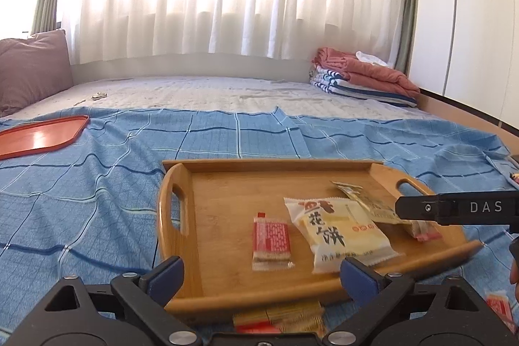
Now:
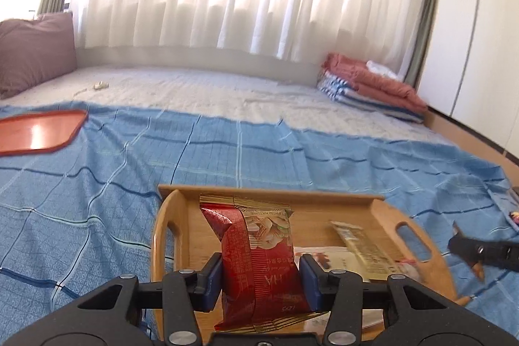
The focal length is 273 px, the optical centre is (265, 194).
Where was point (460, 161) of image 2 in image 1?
[457, 134]
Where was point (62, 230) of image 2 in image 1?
[70, 206]
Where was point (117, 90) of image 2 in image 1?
[115, 98]
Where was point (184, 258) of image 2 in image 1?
[190, 218]
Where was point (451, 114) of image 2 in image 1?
[443, 94]
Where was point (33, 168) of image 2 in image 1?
[40, 163]
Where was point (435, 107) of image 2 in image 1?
[427, 89]
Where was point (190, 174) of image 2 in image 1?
[193, 155]
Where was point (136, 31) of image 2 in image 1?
[128, 43]
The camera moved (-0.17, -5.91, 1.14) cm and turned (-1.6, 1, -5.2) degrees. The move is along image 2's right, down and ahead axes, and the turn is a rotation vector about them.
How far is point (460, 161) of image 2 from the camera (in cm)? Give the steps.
Same point in image 1: (457, 134)
Lens distortion: too large to triangulate
Depth ≈ 80.1 cm
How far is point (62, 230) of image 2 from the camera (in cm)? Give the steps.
Same point in image 1: (70, 206)
Lens distortion: too large to triangulate
Depth ≈ 26.4 cm
